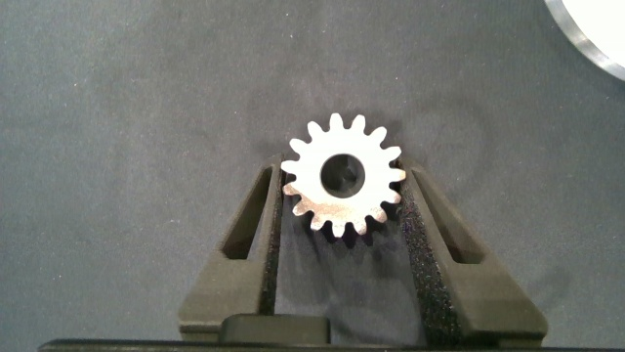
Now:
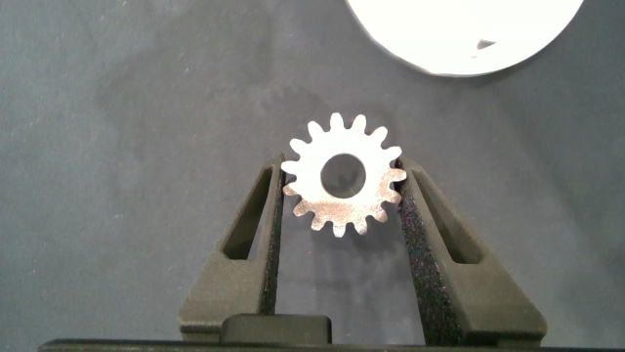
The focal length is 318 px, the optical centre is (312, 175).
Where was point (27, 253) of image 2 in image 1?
[55, 251]
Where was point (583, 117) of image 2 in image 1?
out of view
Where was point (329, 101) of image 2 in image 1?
[481, 105]
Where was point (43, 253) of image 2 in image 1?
[74, 254]
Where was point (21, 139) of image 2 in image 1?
[63, 102]
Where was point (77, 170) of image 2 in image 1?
[129, 153]
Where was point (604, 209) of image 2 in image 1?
out of view
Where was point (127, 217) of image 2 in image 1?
[187, 224]
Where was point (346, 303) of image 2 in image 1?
out of view
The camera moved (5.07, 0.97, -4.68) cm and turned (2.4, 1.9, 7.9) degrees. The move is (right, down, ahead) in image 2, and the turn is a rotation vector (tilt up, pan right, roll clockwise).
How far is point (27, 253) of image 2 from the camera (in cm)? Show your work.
Match in image 1: (55, 251)
Lens distortion: small
With the camera's turn undone = (55, 251) rotated by (-2.4, -1.9, -7.9) degrees = (48, 305)
Parallax in y = 305 − 253 = 52 px
Pixels from centre = 305 − 175 = 130 px
Depth = (focal length × move down − pixels from centre × move ahead) / parallax = (318 × 0.97 − 130 × (-4.68)) / 52 = (308.46 − (-608.4)) / 52 = 916.86 / 52 = 17.6 cm
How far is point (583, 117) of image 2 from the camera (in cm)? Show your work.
Match in image 1: out of view, so can't triangulate
Estimated depth ≈ 18.4 cm
